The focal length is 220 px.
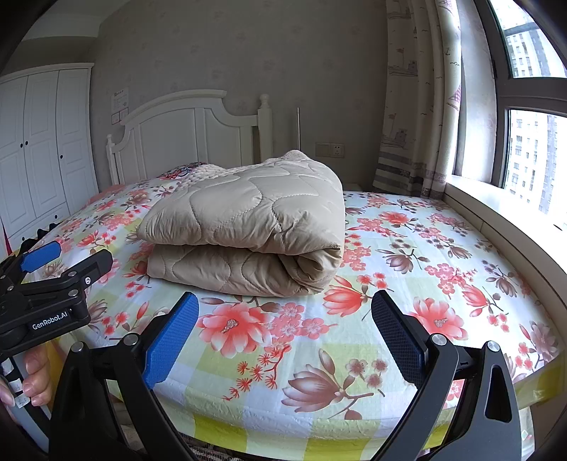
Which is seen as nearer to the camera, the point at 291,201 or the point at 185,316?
the point at 185,316

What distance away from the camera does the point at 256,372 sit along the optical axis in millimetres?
166

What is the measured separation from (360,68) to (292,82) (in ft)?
1.366

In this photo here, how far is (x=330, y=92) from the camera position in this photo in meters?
1.061

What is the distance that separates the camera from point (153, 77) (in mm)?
1129

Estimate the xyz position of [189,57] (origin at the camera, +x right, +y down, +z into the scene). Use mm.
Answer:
(-679, -1236, 1044)

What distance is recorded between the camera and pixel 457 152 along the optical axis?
66.5cm

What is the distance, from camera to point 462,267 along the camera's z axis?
27.3 cm

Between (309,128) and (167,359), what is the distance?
4.301ft

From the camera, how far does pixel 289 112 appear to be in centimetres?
115.3

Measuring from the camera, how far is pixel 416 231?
0.395 m

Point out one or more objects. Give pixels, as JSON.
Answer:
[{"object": "curtain", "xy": [417, 106]}]

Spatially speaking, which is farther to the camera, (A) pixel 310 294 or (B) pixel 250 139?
(B) pixel 250 139

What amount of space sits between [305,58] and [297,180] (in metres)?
1.205

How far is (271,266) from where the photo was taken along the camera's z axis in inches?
9.62

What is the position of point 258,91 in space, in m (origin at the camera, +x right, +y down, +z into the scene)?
(-0.164, -0.862, 1.118)

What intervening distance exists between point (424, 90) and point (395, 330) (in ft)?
2.889

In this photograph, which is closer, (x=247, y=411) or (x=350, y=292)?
(x=247, y=411)
